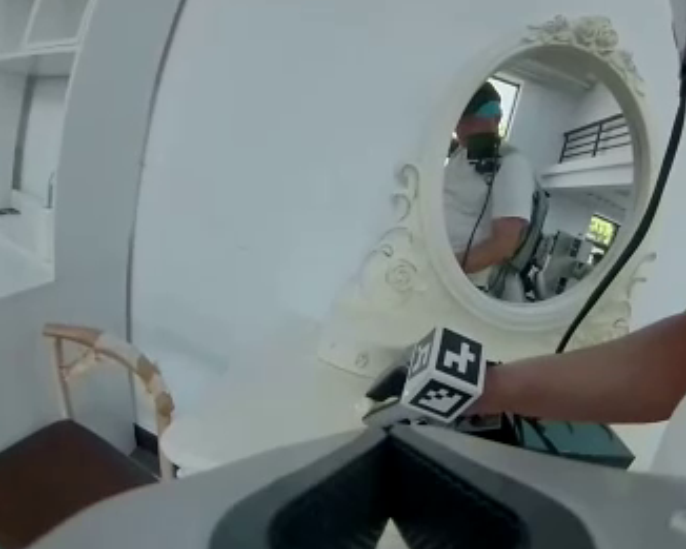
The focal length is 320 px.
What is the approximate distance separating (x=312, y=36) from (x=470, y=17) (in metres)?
0.344

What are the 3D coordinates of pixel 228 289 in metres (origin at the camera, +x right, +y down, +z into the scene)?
(-0.298, 0.038, 0.810)

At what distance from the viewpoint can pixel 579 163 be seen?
591 mm

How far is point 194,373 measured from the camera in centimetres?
91.2

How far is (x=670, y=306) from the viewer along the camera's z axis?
57.2cm

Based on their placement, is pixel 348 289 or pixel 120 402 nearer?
pixel 348 289

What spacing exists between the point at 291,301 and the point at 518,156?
0.625 m

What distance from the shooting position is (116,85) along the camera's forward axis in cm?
60.7

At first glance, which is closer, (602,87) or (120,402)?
(602,87)

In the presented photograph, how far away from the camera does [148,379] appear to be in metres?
0.579

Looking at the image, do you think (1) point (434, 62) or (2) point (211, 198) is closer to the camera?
(1) point (434, 62)

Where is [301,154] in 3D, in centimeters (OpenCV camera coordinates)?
(-9.3, -26.5, 68.0)

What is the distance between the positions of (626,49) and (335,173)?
0.745m

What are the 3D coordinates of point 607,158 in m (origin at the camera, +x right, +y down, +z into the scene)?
(0.607, -0.277, 0.572)

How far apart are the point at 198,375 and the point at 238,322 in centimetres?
25.5

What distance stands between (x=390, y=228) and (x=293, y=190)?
0.237 meters

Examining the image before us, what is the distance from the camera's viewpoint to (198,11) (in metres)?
0.662

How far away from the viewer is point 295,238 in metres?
0.729

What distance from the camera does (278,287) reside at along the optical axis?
0.770 meters

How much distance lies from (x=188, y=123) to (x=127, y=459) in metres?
0.836

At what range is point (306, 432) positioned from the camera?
0.436 meters
